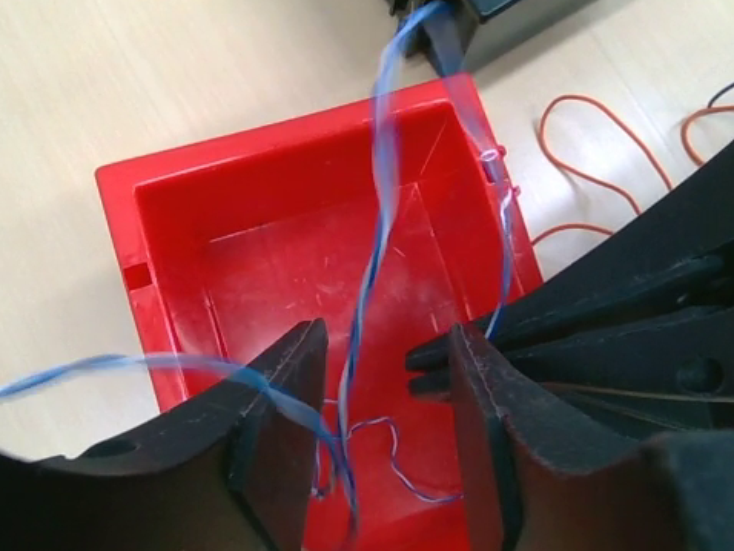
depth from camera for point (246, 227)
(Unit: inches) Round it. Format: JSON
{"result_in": 10}

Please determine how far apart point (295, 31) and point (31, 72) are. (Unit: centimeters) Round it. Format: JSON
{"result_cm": 11}

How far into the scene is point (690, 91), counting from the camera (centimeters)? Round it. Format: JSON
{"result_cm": 28}

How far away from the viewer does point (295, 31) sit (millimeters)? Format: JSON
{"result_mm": 273}

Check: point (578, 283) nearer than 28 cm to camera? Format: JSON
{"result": true}

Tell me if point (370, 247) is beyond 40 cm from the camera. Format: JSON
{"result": false}

